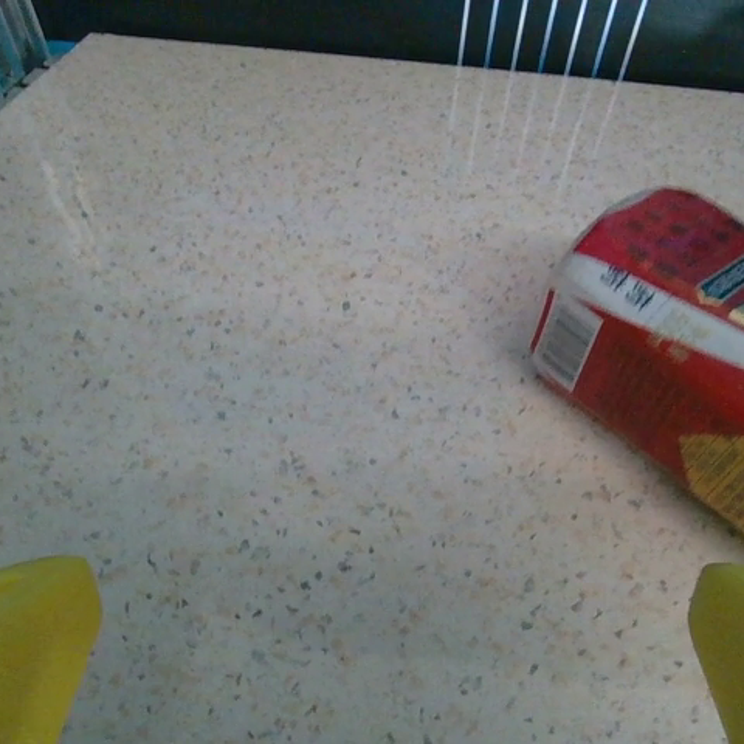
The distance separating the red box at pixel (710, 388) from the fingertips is 11.0 centimeters.
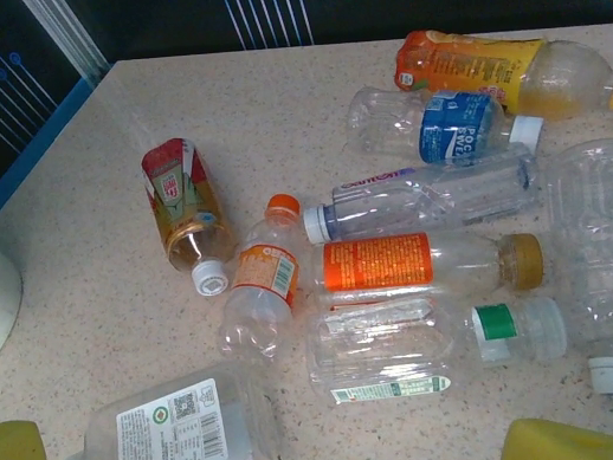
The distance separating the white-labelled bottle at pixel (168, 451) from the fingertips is 25.3 centimeters.
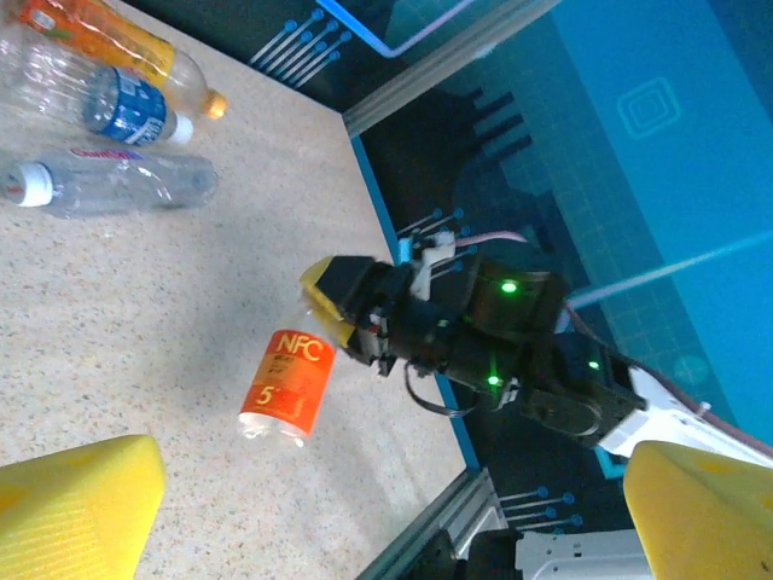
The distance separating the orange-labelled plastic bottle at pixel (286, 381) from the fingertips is 29.0 centimeters.
